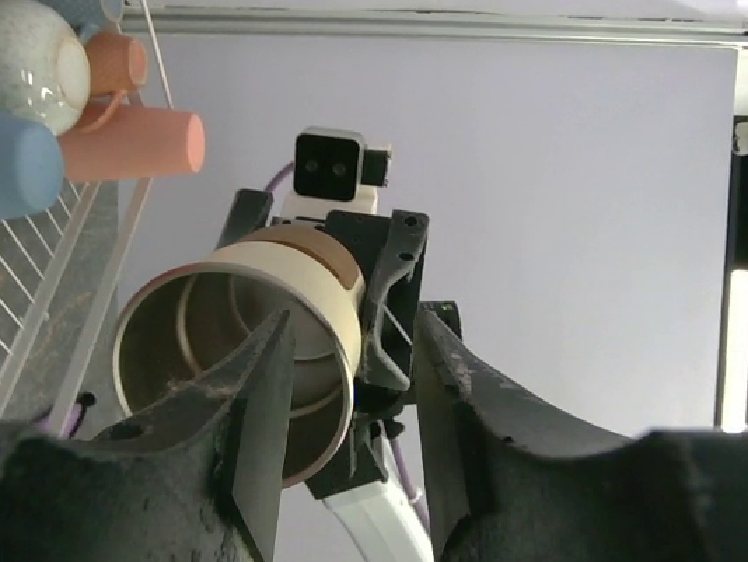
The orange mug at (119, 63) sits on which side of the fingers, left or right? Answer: left
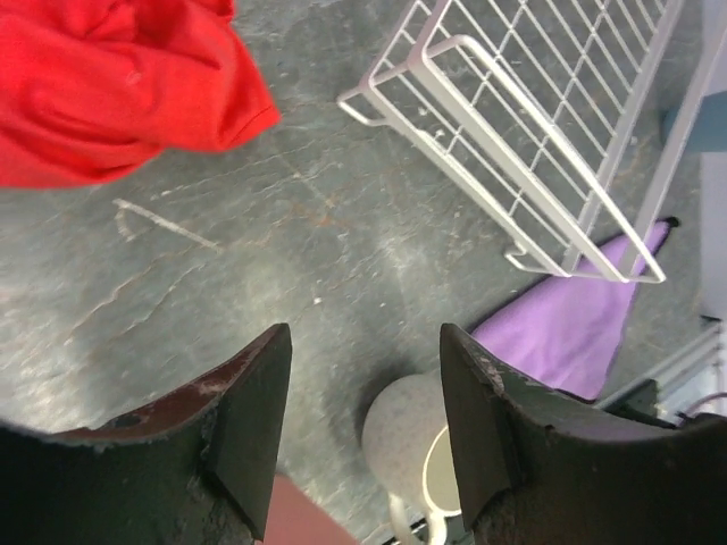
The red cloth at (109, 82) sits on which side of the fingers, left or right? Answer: left
